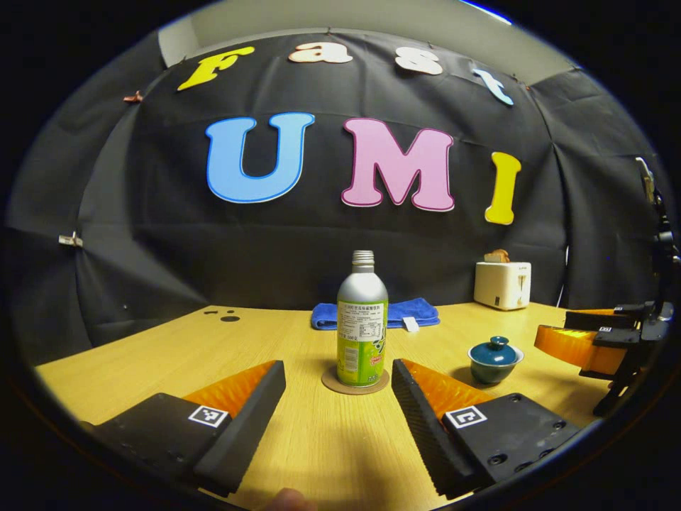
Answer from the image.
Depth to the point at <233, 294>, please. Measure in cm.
approx. 57.6 centimetres
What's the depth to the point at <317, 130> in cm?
approx. 53.0 centimetres
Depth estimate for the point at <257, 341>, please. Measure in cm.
approx. 37.7 centimetres
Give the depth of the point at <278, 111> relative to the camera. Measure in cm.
approx. 50.7 centimetres
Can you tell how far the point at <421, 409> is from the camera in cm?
approx. 7.7 centimetres
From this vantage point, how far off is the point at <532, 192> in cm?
approx. 62.6 centimetres
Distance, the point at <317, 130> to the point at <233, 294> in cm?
approx. 55.6 centimetres
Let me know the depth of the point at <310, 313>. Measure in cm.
approx. 58.3 centimetres
